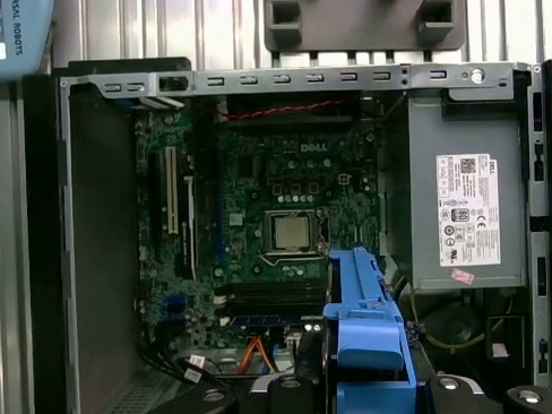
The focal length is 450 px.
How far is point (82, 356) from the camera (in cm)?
31.1
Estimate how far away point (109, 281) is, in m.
0.371
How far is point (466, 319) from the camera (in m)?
0.459
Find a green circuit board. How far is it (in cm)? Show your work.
Pixel: (244, 204)
Opposite edges: (139, 229), (379, 224)
Size in the image = sqrt((379 - 139)**2 + (229 - 224)**2) = 240 px
True size ~ 24.2 cm
Distance = focal length * true size / size in the image = 450 * 24.2 / 240 = 45.4 cm
